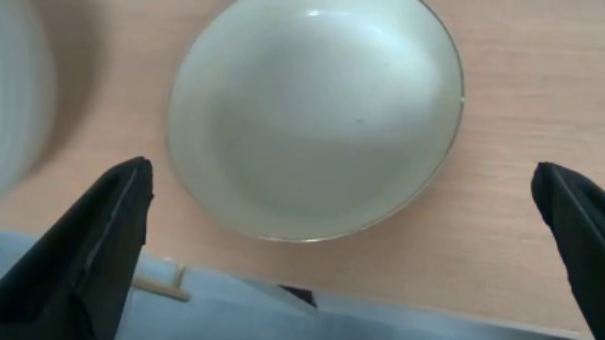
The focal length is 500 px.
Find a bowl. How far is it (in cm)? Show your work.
Position in the image: (316, 97)
Edges: (169, 106), (462, 106)
Size in the image = 462 - 169 = 293 px
Actual size ≈ 14.5 cm
Distance from the camera = focal length × actual size / size in the image = 500 × 14.5 / 293 = 24.7 cm
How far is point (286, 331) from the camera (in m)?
0.96
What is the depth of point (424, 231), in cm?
21.4
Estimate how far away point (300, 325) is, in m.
0.96
